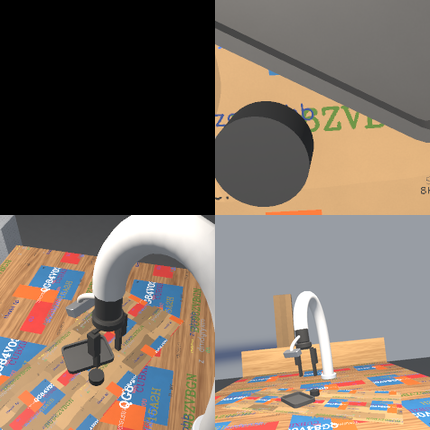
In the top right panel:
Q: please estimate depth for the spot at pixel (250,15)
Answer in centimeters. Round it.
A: Roughly 17 cm
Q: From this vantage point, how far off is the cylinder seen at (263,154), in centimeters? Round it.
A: Roughly 17 cm
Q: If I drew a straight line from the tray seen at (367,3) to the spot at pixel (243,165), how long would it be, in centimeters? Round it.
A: Roughly 8 cm
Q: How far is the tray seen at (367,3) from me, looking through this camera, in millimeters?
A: Roughly 164 mm
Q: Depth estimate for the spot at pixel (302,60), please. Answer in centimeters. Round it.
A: Roughly 17 cm
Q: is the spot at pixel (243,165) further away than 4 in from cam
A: Yes
